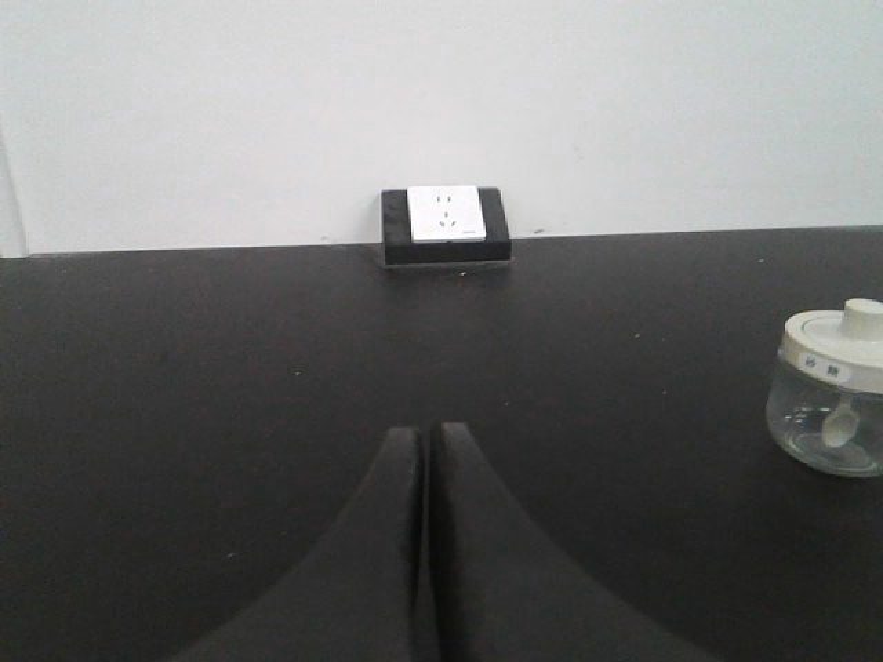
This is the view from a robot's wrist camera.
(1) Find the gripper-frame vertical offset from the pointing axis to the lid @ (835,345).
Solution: 3.8 in down.
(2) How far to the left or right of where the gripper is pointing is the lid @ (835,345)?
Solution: 9.4 in right.
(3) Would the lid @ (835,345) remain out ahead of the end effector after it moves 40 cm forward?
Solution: No.
